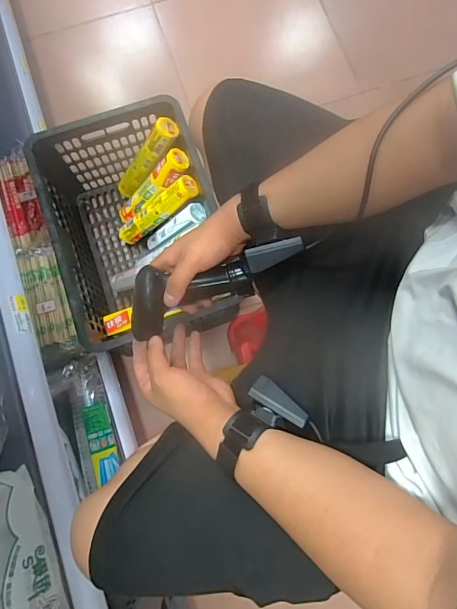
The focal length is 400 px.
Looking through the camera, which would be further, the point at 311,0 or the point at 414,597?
the point at 311,0

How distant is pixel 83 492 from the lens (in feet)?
2.496

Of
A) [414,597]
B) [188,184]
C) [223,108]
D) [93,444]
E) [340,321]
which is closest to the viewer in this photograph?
[414,597]

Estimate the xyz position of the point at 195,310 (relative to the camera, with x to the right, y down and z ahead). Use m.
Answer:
(-0.044, 0.008, 0.520)

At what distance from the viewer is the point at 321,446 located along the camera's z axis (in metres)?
0.379

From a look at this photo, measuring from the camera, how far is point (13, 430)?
1.797 feet

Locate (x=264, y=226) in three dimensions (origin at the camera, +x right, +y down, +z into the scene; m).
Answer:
(0.041, -0.089, 0.451)

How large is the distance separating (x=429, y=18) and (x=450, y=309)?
1.503 m

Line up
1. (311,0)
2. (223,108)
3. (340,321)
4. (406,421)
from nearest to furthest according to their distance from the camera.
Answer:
1. (406,421)
2. (340,321)
3. (223,108)
4. (311,0)

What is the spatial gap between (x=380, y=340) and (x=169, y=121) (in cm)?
70.5

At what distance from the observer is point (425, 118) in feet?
1.157

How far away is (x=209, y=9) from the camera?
1.203 meters

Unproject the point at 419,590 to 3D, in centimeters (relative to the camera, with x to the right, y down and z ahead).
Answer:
(13.0, 19.4, 27.0)

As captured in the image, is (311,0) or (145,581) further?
(311,0)

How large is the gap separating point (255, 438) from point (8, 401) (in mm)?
370

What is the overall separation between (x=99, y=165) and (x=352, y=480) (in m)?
0.934

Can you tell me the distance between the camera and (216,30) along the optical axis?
1199 millimetres

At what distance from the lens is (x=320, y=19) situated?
1212mm

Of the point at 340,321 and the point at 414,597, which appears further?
the point at 340,321

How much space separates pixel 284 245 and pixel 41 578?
19.59 inches

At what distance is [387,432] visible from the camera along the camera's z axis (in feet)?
1.248

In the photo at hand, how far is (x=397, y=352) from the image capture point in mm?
365

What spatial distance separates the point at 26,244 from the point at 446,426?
850mm
